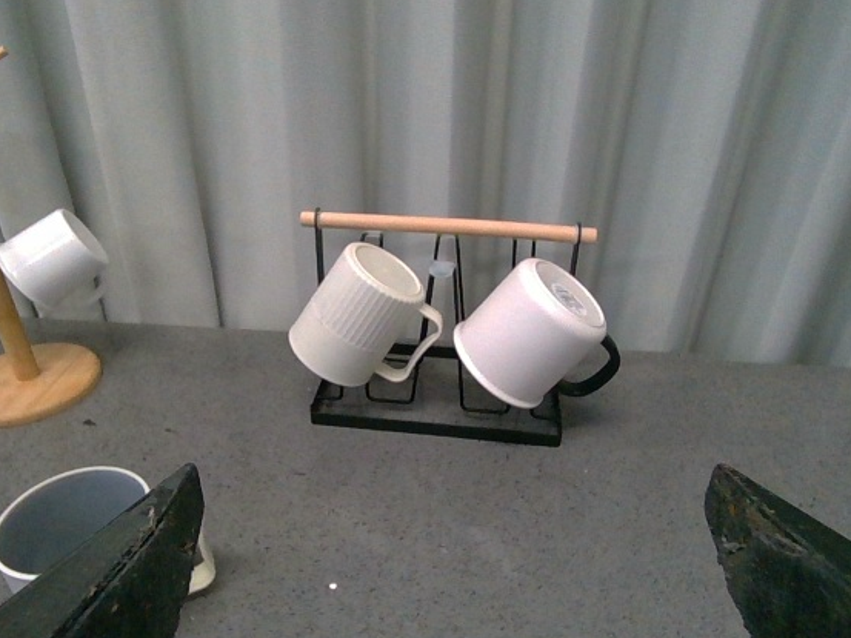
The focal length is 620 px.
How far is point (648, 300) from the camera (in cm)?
66.5
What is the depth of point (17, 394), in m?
0.59
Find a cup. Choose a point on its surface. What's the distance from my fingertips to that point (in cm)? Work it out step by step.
Where the fingertips would meet: at (440, 480), depth ~ 10.0 cm
Cup: at (368, 297), depth ~ 47.1 cm
Forward = object depth - fingertip depth = 47.1 - 10.0 = 37.1 cm
Right of the fingertips ~ -2.6 cm
Down from the fingertips ~ -5.7 cm
Total distance = sqrt(forward**2 + right**2 + down**2) = sqrt(37.1**2 + (-2.6)**2 + (-5.7)**2) = 37.6 cm
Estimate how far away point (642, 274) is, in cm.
65.6
